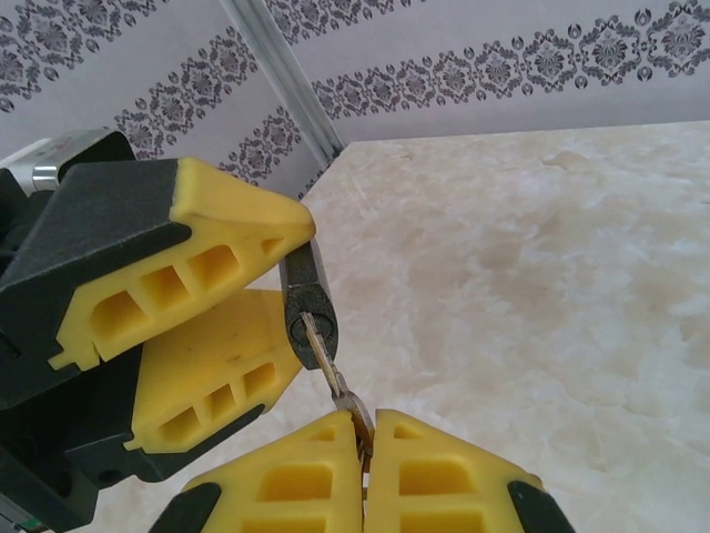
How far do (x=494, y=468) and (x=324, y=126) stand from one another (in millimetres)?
747

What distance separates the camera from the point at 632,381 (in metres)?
0.292

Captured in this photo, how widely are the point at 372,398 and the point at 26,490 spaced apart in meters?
0.298

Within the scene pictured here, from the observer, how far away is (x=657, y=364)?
29.1 cm

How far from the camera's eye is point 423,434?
79mm

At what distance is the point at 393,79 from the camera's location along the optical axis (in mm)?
612

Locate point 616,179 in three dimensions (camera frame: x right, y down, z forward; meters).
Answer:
(0.251, -0.088, 0.416)

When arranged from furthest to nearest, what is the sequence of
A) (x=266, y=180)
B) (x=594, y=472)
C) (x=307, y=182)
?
(x=307, y=182) > (x=266, y=180) > (x=594, y=472)

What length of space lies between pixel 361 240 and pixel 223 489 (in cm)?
48.3

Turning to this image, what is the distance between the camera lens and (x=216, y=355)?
0.408 ft

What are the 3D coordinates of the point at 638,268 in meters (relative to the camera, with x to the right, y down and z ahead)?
(0.225, -0.002, 0.344)

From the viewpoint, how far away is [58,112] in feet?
1.647

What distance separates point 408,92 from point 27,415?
0.607 meters

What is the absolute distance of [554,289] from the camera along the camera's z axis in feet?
1.205

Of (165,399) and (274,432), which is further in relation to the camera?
(274,432)

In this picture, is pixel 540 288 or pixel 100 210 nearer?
pixel 100 210

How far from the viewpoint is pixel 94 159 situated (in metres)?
0.161
